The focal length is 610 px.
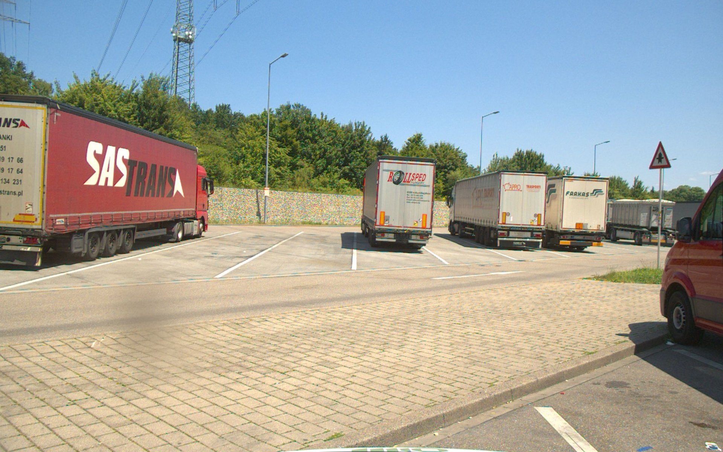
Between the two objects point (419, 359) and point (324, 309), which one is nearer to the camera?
point (419, 359)

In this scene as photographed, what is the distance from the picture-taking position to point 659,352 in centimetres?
750

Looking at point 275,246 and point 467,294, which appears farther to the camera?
point 275,246

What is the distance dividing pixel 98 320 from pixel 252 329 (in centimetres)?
267

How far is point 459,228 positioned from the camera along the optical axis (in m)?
43.6

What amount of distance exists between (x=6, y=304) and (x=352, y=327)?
6.29 m

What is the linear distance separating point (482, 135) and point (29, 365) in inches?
2617

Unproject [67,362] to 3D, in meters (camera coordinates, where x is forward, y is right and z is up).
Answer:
(5.68, -2.80, -1.25)

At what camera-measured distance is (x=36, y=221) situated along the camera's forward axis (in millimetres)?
14684

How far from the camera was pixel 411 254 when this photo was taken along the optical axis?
25887mm

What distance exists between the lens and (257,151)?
50.9 meters

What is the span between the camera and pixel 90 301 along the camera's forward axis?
35.1 ft

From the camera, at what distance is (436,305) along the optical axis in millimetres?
10040

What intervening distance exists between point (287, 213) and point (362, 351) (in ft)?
145

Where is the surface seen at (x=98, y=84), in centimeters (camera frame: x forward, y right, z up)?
(4298, -1902, 931)

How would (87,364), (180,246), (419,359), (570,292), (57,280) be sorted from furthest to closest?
(180,246) > (57,280) > (570,292) > (419,359) > (87,364)

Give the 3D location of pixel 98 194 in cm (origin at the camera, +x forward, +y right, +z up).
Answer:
(1753, -776, 76)

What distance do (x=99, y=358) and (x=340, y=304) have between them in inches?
206

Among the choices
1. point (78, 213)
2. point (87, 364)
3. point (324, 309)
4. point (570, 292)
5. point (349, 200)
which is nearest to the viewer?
point (87, 364)

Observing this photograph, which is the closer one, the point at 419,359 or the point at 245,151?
the point at 419,359

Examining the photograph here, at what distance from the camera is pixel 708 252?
7544 mm

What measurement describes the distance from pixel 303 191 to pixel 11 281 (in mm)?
40173

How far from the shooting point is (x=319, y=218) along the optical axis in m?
52.7
